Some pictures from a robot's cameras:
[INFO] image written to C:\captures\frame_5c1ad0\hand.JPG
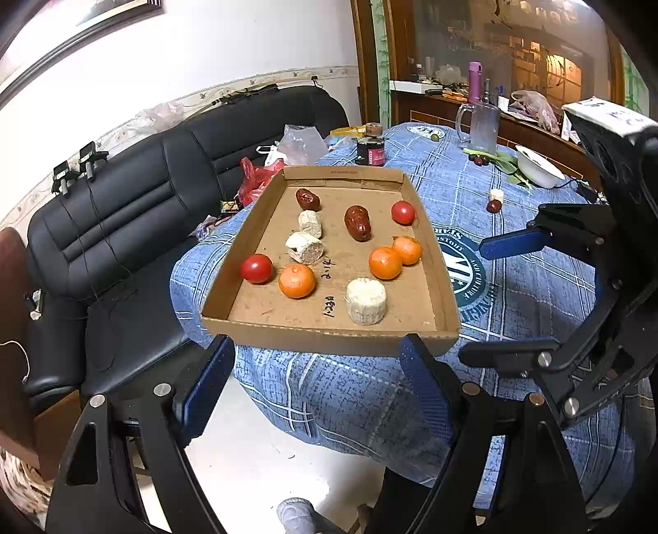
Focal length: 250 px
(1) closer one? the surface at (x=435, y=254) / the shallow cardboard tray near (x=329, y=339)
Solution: The shallow cardboard tray near (x=329, y=339).
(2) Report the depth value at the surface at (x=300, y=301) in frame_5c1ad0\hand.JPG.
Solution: 235 mm.
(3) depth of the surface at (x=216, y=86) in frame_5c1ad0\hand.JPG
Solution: 1009 mm.
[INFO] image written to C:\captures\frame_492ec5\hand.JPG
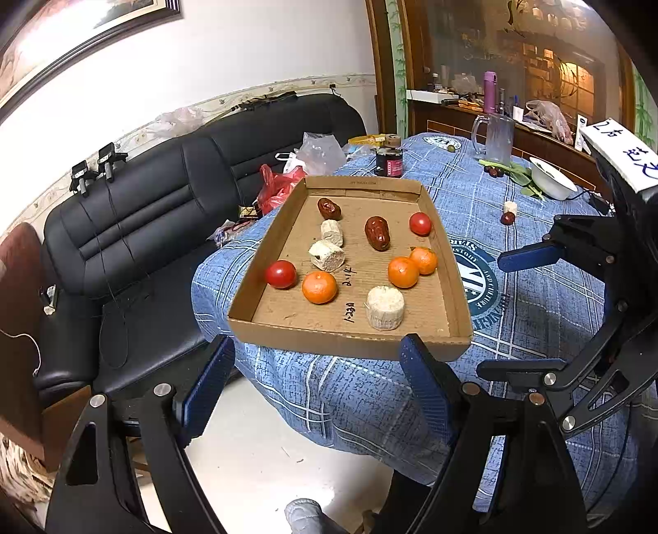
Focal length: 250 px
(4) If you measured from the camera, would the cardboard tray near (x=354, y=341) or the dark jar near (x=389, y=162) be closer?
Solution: The cardboard tray.
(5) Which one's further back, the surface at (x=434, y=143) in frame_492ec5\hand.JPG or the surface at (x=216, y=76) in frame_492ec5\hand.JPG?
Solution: The surface at (x=216, y=76) in frame_492ec5\hand.JPG.
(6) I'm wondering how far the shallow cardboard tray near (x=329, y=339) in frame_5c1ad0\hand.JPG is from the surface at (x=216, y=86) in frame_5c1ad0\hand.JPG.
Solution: 1429 mm.
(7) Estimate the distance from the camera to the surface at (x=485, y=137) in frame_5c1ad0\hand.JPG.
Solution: 476 mm.
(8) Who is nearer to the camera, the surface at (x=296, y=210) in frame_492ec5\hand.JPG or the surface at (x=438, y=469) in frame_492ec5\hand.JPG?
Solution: The surface at (x=438, y=469) in frame_492ec5\hand.JPG.
